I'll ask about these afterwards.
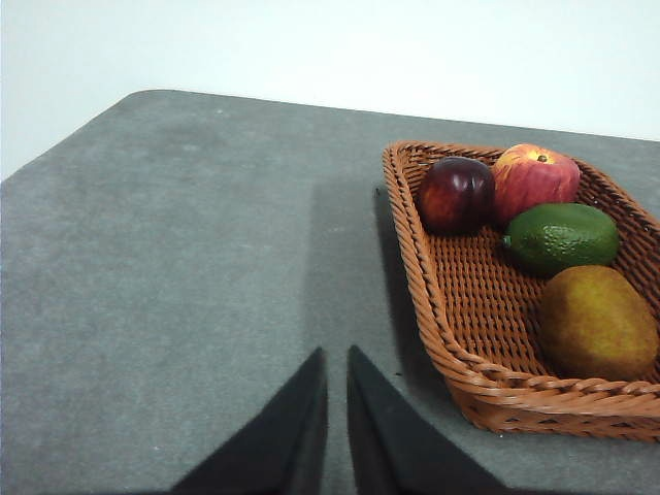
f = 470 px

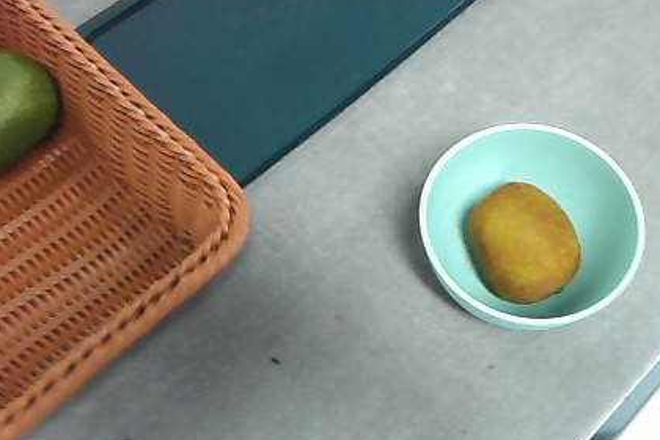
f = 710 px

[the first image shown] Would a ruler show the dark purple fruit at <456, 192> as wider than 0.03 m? yep
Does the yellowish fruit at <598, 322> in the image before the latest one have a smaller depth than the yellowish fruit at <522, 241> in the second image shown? yep
